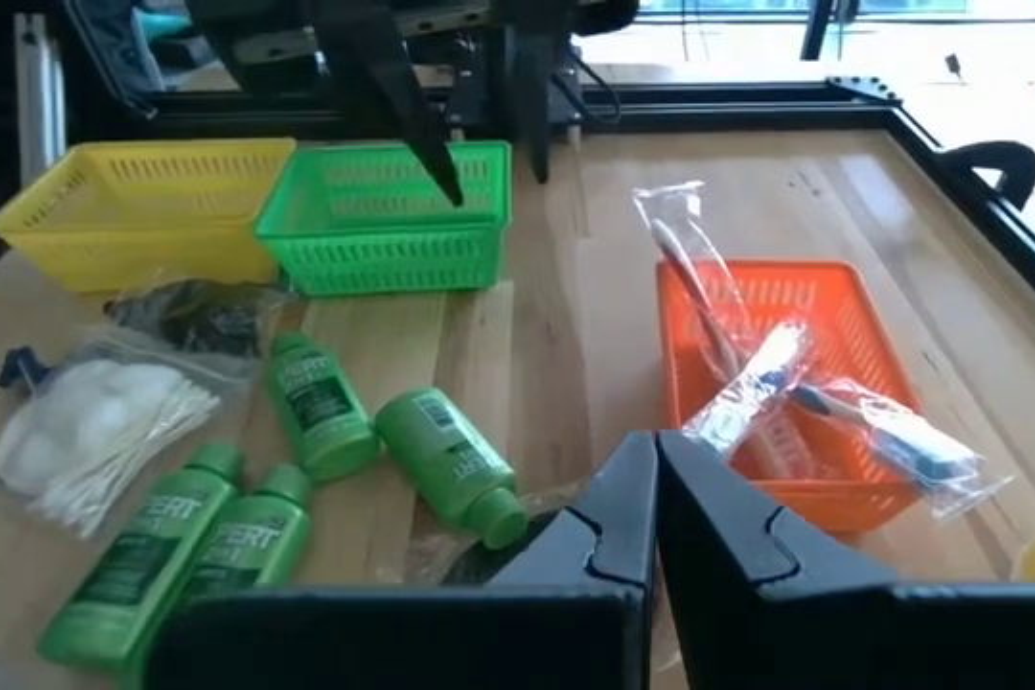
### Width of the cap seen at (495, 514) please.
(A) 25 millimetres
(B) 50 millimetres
(A) 25 millimetres

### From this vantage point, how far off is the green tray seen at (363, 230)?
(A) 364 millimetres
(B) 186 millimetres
(A) 364 millimetres

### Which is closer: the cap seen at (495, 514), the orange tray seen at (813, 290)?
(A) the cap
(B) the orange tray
(A) the cap

